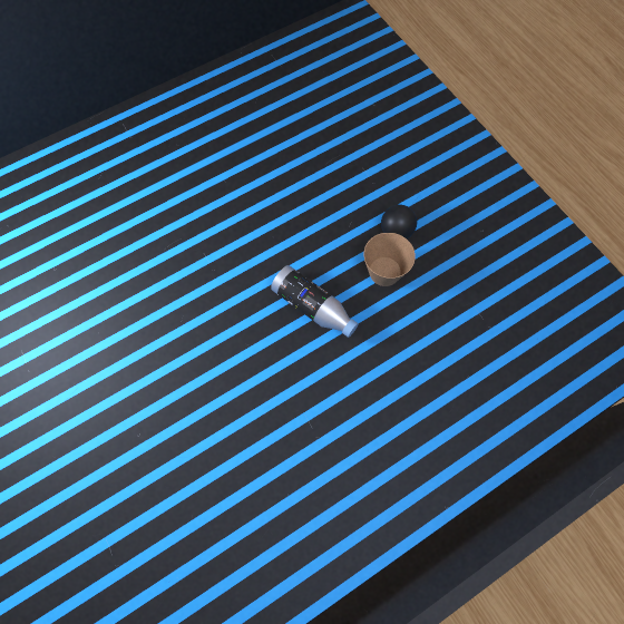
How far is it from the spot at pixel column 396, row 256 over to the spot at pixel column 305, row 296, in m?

0.195

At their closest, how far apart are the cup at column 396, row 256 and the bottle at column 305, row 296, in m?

0.074

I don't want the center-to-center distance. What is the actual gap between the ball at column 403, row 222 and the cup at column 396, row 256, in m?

0.020

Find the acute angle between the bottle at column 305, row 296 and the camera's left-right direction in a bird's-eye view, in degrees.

38

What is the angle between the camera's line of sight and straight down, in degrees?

22

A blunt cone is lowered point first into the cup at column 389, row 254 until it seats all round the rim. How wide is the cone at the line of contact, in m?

0.087

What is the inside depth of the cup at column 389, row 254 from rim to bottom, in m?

0.064

